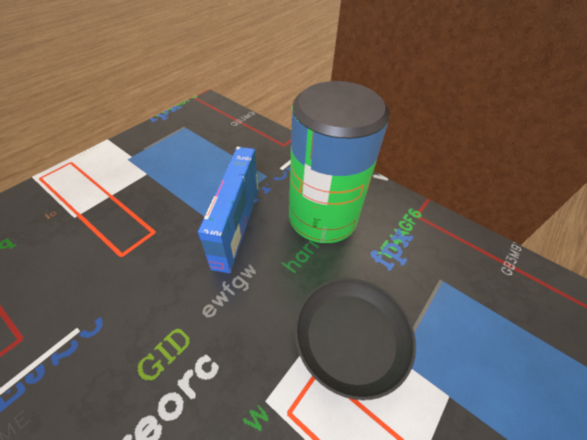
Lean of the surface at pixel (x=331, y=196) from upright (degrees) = 0°
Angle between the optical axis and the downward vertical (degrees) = 39°
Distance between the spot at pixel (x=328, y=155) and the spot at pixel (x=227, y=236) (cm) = 9.7 centimetres
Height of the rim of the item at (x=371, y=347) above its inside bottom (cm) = 1.0 centimetres
